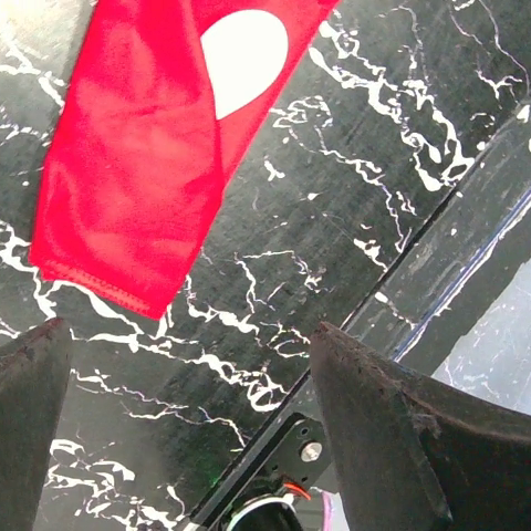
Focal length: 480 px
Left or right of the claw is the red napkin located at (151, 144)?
left
